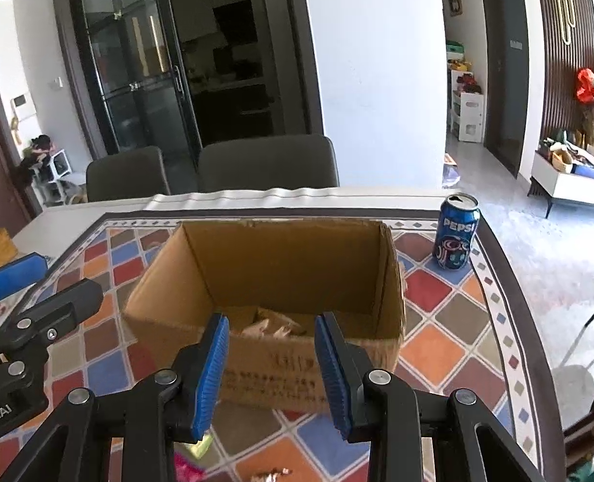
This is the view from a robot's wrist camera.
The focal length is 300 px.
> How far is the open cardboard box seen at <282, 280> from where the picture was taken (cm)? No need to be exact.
36 cm.
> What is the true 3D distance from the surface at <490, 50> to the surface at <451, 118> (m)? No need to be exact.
1.06 m.
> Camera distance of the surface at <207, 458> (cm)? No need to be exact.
24 cm.
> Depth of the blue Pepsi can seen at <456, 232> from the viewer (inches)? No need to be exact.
15 in.
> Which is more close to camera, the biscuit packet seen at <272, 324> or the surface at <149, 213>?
The biscuit packet seen at <272, 324>.
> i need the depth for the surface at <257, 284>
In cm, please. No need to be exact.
37 cm.
